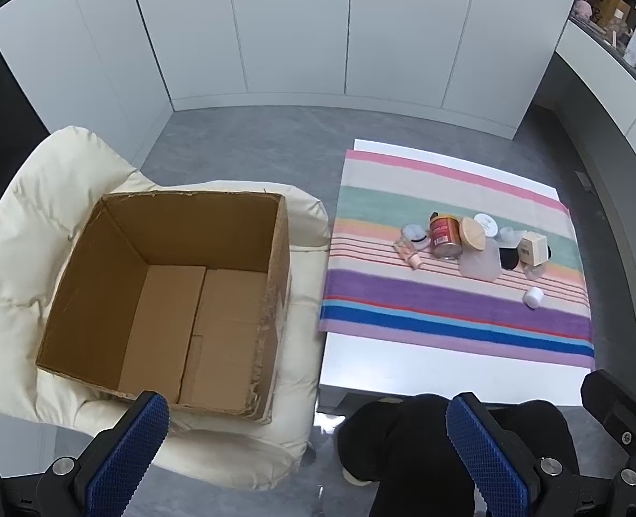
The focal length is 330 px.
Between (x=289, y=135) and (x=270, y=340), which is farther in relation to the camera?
(x=289, y=135)

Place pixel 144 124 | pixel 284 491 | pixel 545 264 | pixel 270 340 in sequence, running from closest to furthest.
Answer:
1. pixel 270 340
2. pixel 545 264
3. pixel 284 491
4. pixel 144 124

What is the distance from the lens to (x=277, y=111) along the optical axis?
156.0 centimetres

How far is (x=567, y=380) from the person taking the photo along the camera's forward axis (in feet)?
1.593

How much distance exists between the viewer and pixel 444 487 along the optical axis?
0.971ft

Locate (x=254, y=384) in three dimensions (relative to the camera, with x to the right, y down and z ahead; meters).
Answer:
(-0.068, 0.132, 0.328)

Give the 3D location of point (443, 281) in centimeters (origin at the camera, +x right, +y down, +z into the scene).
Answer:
(23.2, 3.8, 58.4)

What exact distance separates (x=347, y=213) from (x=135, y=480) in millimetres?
615

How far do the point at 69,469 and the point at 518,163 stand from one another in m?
1.866

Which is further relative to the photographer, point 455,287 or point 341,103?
point 341,103

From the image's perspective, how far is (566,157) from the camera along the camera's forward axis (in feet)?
5.035

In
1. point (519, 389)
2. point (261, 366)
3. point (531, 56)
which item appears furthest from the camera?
point (531, 56)

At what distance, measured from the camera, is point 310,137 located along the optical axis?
1.457m

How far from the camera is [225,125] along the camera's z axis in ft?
4.981

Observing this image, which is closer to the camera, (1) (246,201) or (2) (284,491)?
(1) (246,201)

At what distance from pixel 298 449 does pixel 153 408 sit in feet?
1.572

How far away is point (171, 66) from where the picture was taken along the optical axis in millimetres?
1310

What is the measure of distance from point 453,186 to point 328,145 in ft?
2.765

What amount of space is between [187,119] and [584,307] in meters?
1.831

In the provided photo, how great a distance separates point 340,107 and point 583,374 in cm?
153.4

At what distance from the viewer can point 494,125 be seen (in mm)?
1513

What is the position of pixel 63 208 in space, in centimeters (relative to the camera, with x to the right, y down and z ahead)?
(-44.7, -10.6, 45.8)

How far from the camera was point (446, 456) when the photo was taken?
336mm
